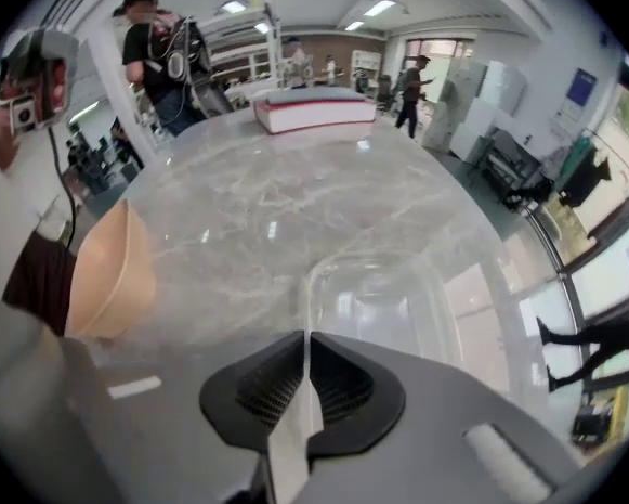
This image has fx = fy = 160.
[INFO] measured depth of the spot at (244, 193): 188 mm.
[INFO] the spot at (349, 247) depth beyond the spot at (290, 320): 30 mm.
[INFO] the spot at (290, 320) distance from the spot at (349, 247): 82 mm.
